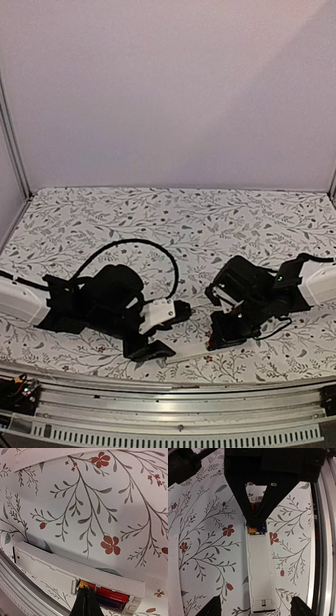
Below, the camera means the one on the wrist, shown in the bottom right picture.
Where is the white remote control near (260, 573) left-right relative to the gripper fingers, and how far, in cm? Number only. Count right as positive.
0.5
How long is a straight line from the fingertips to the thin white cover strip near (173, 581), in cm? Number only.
13.6
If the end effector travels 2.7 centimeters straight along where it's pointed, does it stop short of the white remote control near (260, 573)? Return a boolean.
true
